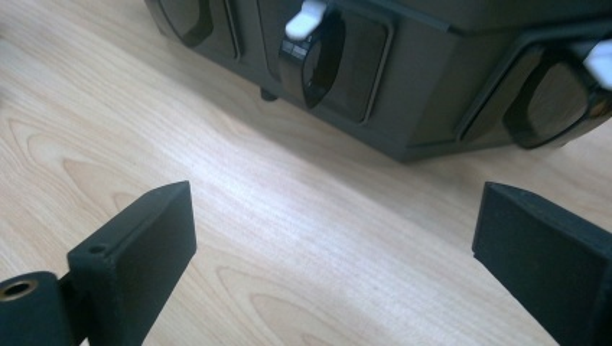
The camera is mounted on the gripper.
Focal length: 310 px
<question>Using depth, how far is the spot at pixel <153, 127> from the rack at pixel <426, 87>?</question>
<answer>8in</answer>
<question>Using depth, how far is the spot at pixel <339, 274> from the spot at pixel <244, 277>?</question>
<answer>2in</answer>
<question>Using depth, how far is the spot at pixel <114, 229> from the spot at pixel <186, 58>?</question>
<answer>10in</answer>
